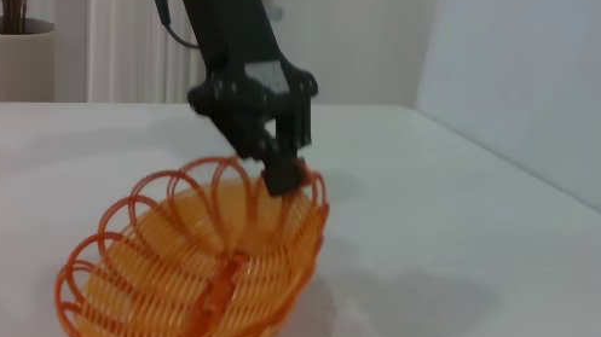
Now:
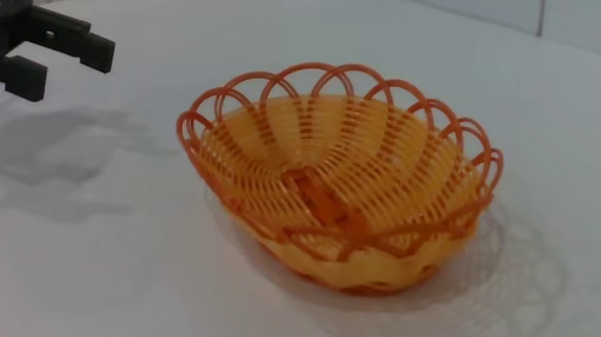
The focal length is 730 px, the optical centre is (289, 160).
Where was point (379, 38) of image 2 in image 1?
[512, 210]
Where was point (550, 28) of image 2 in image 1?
out of view
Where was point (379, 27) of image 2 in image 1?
[513, 198]
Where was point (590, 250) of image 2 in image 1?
out of view
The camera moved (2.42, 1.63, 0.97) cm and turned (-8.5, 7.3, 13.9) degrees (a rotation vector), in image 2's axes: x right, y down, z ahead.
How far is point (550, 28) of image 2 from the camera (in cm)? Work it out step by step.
Same point in image 1: out of view, so can't triangulate
Depth by eye ≈ 54.3 cm
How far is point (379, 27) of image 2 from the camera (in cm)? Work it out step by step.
Same point in image 1: (513, 198)
Lens distortion: small
With the camera's turn undone = (513, 198) rotated by (8.5, -7.3, -13.9) degrees = (406, 48)
Shift in x = 406 - 379 = 27 px
Pixels from centre = 406 - 289 = 117 px
Depth = (focal length × move right - pixels from centre × move ahead) / shift = (730 × 2.42 - 117 × 0.97) / 27 = (1766.6 - 113.49) / 27 = 1653.11 / 27 = 61.2 cm
